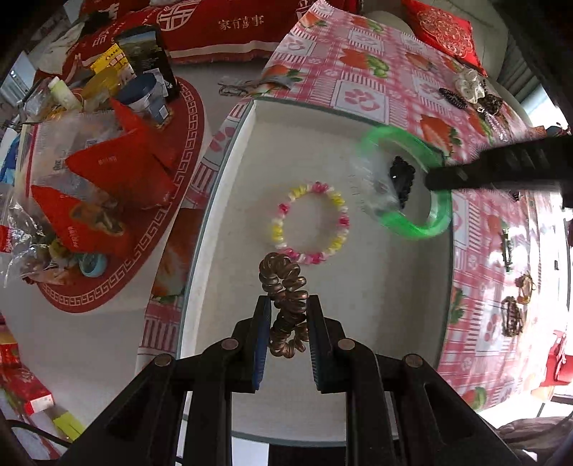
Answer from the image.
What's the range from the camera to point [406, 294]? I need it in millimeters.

about 181mm

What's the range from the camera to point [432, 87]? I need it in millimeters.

about 262mm

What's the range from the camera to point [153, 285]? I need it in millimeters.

about 152mm

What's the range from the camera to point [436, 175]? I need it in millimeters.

about 128mm

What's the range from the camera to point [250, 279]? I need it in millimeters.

about 175mm

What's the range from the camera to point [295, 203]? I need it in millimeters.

about 189mm

